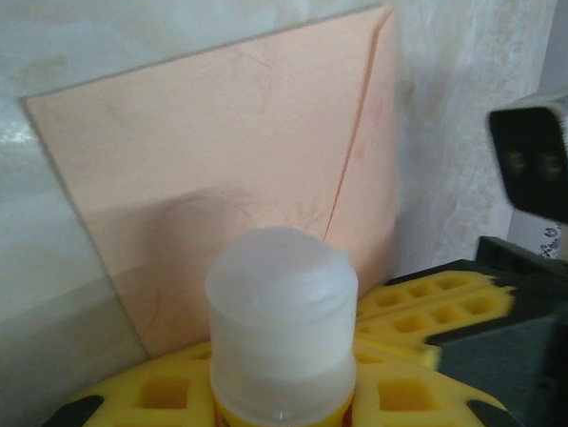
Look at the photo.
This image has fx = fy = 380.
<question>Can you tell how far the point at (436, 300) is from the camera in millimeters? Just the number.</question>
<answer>131</answer>
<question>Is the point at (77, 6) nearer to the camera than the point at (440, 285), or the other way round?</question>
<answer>point at (77, 6)</answer>
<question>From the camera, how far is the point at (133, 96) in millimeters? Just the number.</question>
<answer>64</answer>
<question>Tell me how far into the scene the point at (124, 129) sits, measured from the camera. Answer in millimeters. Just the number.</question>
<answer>64</answer>
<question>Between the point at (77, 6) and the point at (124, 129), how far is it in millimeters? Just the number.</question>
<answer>19</answer>
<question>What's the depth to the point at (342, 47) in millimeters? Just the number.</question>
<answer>110</answer>
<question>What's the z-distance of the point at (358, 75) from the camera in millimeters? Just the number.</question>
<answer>119</answer>
